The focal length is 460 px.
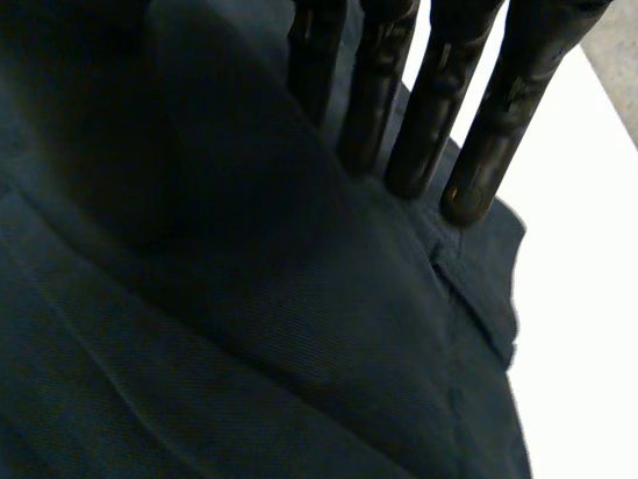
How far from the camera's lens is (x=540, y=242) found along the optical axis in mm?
325

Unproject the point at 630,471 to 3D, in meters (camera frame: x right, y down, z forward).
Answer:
(0.184, 0.137, 0.271)

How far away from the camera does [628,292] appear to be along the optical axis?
372mm

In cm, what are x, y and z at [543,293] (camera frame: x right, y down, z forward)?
(14.6, 3.5, 29.9)

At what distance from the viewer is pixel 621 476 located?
0.264m

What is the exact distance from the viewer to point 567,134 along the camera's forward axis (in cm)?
44.9

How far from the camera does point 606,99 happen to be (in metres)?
0.580

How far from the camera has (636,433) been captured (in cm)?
29.1

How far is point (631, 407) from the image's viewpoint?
30.1cm

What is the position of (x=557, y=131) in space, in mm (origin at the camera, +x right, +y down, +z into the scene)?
(226, -102, 435)

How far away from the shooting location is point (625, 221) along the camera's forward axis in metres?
0.436

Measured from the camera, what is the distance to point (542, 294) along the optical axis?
0.976 feet
